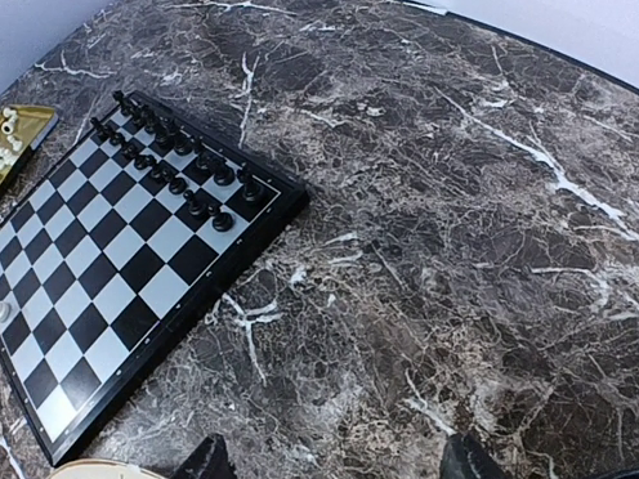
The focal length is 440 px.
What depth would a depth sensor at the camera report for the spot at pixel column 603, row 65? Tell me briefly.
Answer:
About 35.6 centimetres.
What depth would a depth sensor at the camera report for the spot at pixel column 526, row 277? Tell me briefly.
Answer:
About 26.6 centimetres.
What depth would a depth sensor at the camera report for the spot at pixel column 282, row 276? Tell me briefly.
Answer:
About 30.9 centimetres.
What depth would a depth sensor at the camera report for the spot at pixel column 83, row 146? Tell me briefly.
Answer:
About 42.9 centimetres.
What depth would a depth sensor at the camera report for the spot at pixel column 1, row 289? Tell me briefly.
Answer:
About 34.9 centimetres.
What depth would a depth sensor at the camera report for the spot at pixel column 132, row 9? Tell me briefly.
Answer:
About 64.9 centimetres.
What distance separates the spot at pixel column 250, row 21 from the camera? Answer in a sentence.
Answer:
That's 51.1 centimetres.
